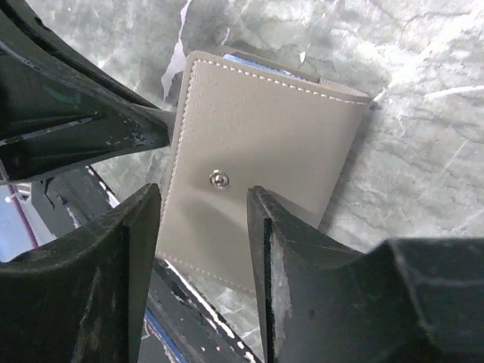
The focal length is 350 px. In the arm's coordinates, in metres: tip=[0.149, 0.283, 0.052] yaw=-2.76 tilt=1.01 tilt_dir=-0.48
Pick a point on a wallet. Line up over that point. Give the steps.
Wallet: pixel (262, 123)
Where the gripper would land: (222, 184)
Offset right in the picture ≈ 0.017 m
Offset up in the picture ≈ 0.029 m
Picture right, in the arm's axes = (cos(yaw), sin(yaw)) = (cos(-2.76), sin(-2.76)) = (-0.928, -0.372)
Picture up, in the arm's axes = (-sin(yaw), cos(yaw)) = (0.372, -0.928)
Move = offset right · picture right + offset up · picture up = 0.017 · (-0.928, -0.372) + 0.029 · (0.372, -0.928) = (-0.005, -0.033) m
New position = tip + move = (0.149, 0.283) + (-0.005, -0.033) = (0.144, 0.250) m
Length of the move = √((-0.005)² + (-0.033)²) = 0.033 m
Lined up to begin with (within 0.02 m)? 0.033 ≥ 0.02, so no
